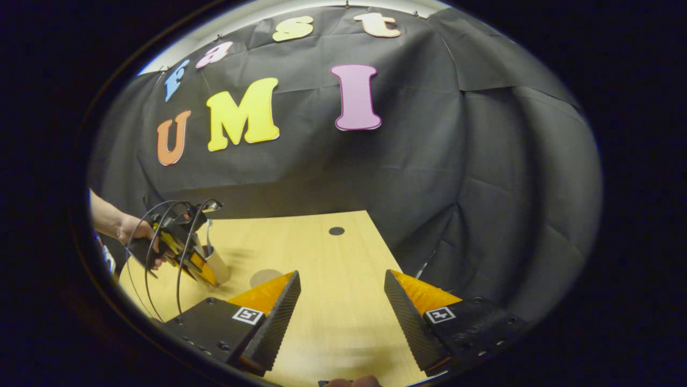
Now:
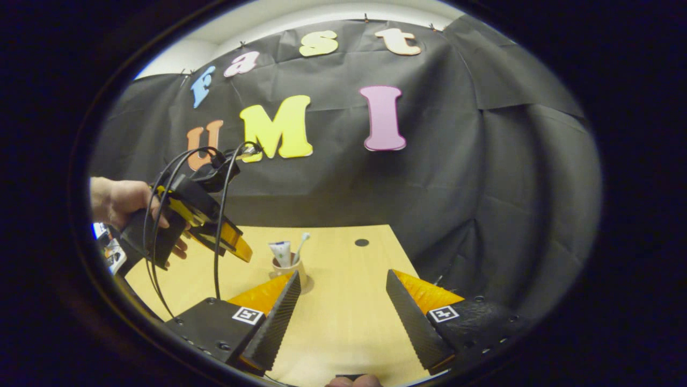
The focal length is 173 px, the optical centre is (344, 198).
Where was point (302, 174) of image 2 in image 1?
[269, 160]
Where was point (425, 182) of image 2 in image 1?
[403, 164]
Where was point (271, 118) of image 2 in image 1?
[237, 103]
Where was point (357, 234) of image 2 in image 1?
[331, 222]
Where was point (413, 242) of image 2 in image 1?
[392, 228]
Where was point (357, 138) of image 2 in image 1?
[328, 119]
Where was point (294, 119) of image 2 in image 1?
[261, 102]
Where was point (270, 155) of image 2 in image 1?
[236, 141]
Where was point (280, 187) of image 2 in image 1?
[247, 175]
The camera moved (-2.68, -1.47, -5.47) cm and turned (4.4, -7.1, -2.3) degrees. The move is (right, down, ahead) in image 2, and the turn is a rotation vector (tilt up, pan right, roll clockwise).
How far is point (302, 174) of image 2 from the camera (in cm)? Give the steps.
Same point in image 1: (269, 160)
Lens distortion: too large to triangulate
Depth: about 69.7 cm
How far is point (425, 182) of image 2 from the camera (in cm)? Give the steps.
Same point in image 1: (403, 164)
Lens distortion: too large to triangulate
Depth: about 66.1 cm
